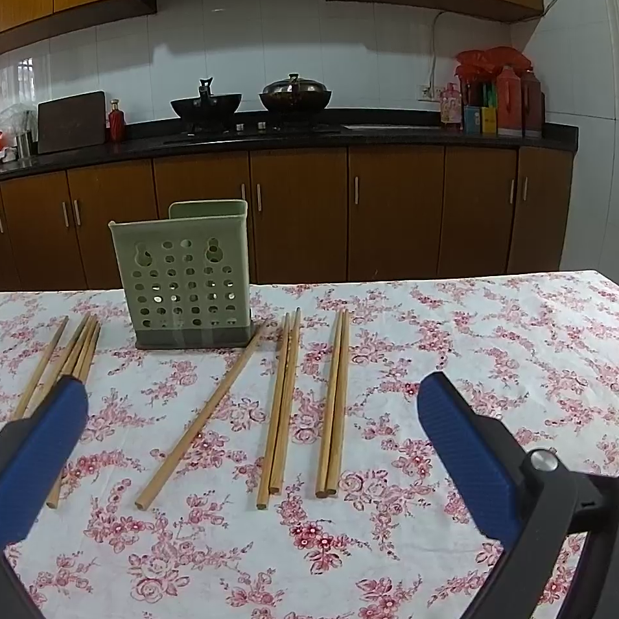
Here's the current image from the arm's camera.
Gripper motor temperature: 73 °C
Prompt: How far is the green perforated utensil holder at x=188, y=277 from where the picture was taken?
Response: Depth: 39.2 cm.

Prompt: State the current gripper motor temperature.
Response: 73 °C

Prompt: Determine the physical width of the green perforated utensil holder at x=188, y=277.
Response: Looks like 13.1 cm.

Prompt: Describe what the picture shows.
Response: A robot gripper with blue pads is over a table with a floral cloth, where wooden chopsticks lie near an upright holder with holes, with a kitchen counter and cabinets behind.

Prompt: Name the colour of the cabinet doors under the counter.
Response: Brown

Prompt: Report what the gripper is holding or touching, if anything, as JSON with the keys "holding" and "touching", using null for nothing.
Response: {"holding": null, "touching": null}

